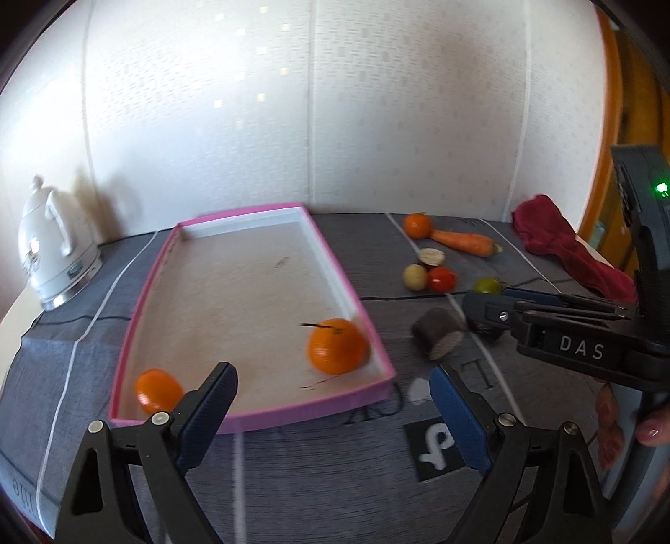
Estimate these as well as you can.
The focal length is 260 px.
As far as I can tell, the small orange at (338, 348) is 16 centimetres from the camera.
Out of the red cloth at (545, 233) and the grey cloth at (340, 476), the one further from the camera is the red cloth.
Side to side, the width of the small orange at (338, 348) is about 4 centimetres.
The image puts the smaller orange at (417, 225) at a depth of 33 centimetres.
